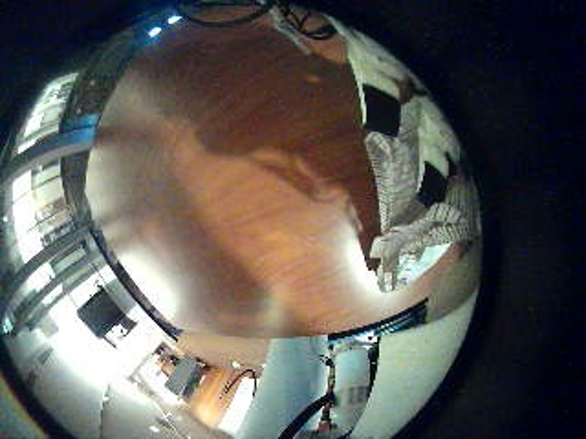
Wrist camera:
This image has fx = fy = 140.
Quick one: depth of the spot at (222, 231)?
15.7 cm
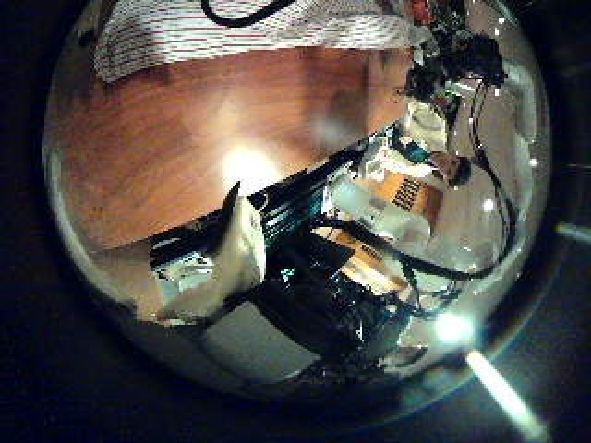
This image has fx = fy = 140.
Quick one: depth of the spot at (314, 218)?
43.4 cm
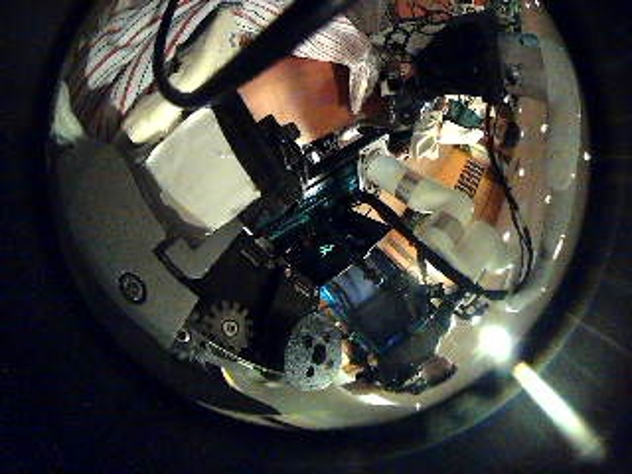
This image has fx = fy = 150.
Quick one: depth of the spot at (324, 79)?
20.3 cm
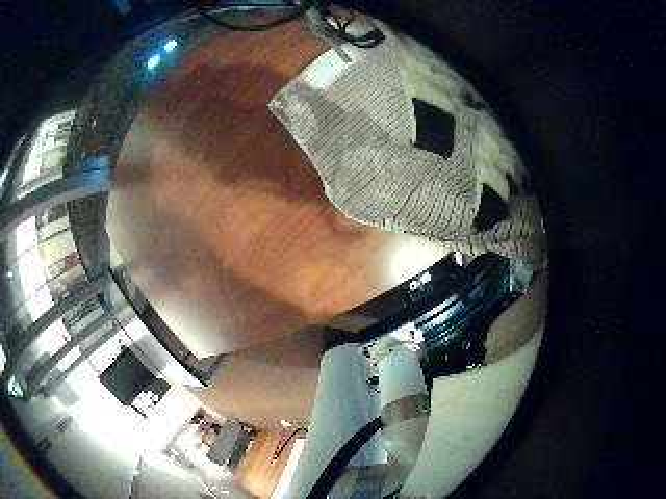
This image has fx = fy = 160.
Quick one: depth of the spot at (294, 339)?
129.8 cm
